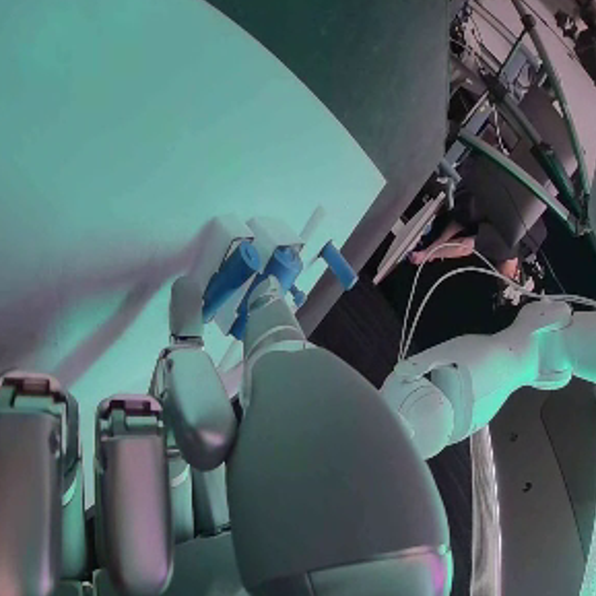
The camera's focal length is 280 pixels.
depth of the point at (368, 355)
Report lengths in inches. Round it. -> 77 inches
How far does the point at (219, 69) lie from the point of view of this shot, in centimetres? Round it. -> 8 centimetres
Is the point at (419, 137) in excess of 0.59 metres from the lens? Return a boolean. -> false
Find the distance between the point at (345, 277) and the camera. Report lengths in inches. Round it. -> 11 inches
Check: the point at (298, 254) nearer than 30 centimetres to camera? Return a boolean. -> true
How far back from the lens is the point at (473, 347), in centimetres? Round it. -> 36 centimetres
